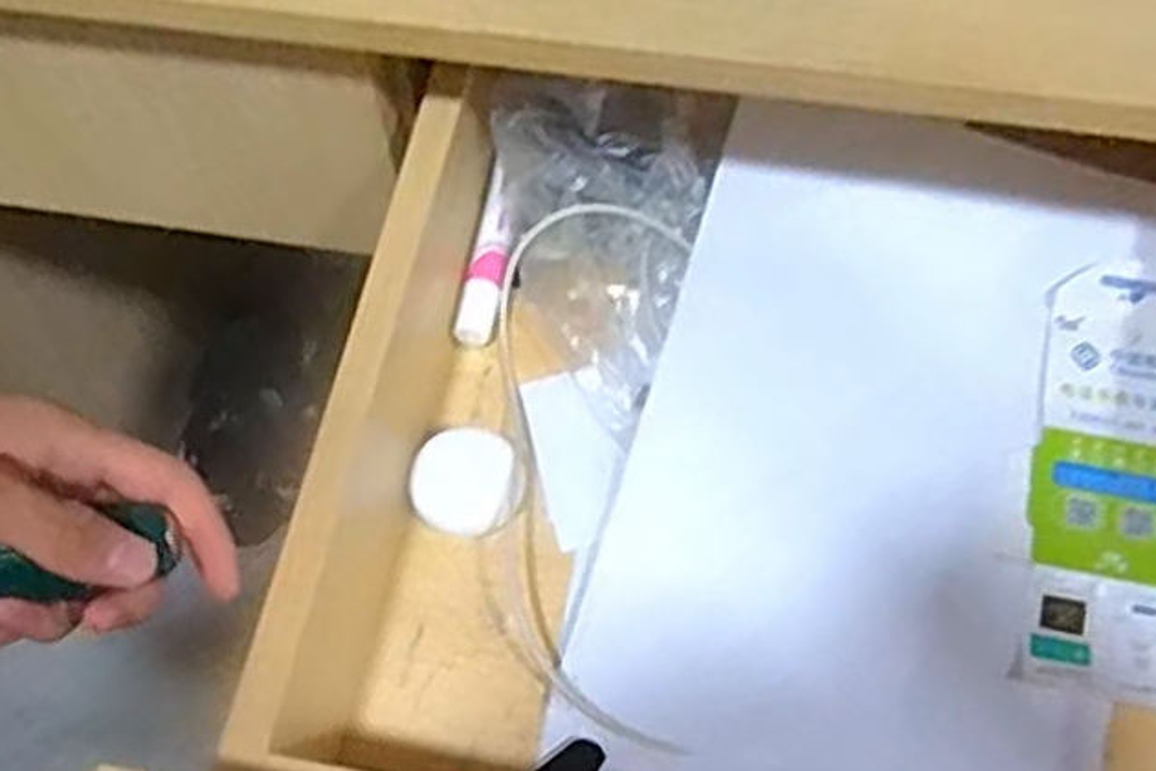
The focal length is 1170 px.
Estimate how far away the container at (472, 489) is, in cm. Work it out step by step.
Opposite edges: (408, 480), (524, 480)
Actual size ≈ 4.9 cm
Size in pixels = 524 - 408 = 116 px
Depth = focal length · actual size / size in pixels = 1170 · 4.9 / 116 = 49.4 cm
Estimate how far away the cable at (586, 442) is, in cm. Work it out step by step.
Opposite edges: (624, 203), (627, 770)
Actual size ≈ 23.9 cm
Size in pixels = √((627 - 624)² + (770 - 203)²) = 567 px
Depth = focal length · actual size / size in pixels = 1170 · 23.9 / 567 = 49.3 cm
